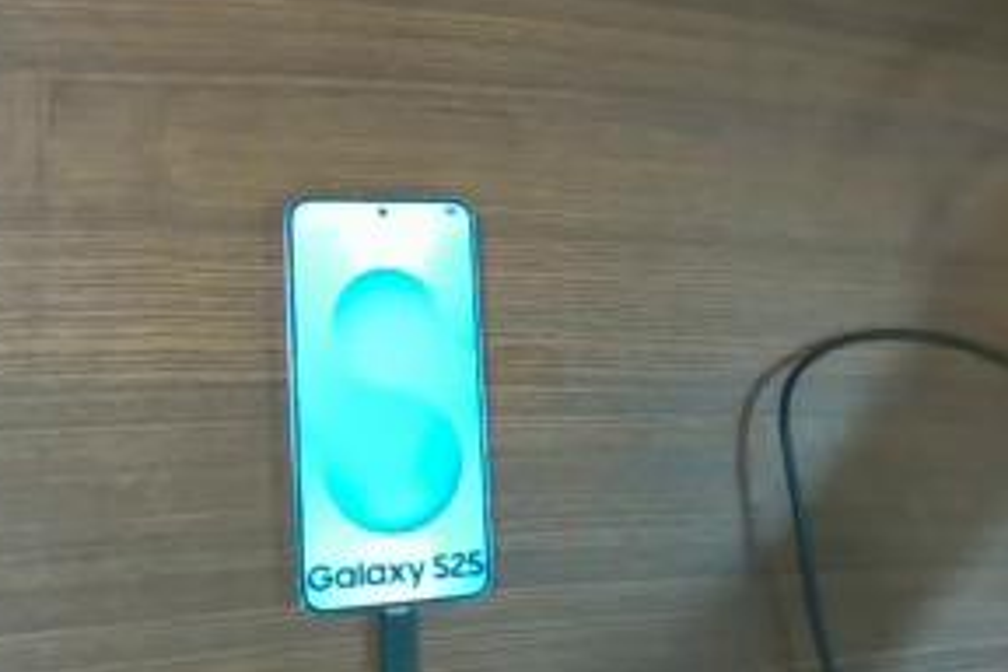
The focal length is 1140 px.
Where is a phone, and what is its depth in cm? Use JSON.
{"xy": [386, 302], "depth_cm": 41.2}
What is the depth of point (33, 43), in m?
0.387
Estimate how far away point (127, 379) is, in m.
0.386
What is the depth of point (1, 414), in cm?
37.1
